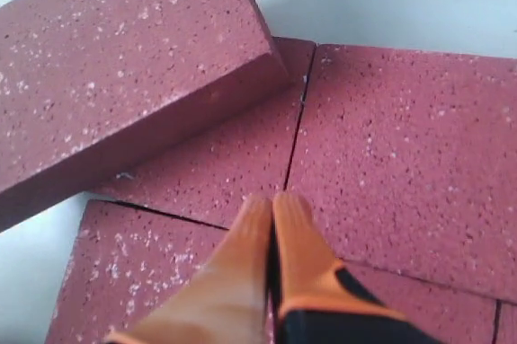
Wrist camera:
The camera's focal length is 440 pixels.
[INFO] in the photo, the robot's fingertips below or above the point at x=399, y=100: below
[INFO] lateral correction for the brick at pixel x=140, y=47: left
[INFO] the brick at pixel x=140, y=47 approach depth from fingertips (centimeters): 14.0
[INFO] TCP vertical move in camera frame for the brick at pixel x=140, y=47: up
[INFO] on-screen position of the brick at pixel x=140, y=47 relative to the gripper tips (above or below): above
